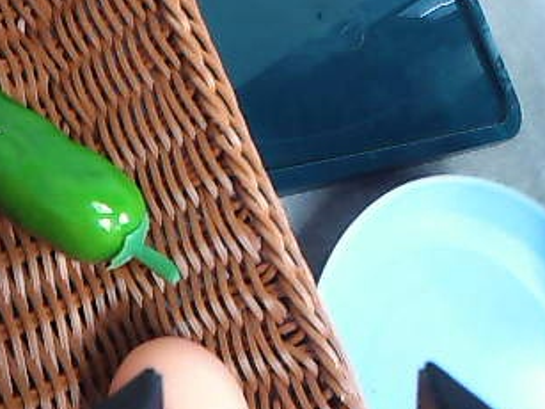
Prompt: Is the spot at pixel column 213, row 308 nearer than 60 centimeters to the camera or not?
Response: Yep

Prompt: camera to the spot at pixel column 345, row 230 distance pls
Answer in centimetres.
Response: 37.6

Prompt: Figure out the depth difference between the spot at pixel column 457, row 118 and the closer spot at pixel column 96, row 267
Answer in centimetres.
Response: 17.1

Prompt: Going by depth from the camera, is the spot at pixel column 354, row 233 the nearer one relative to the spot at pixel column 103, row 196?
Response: Nope

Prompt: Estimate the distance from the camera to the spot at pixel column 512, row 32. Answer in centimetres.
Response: 53.1

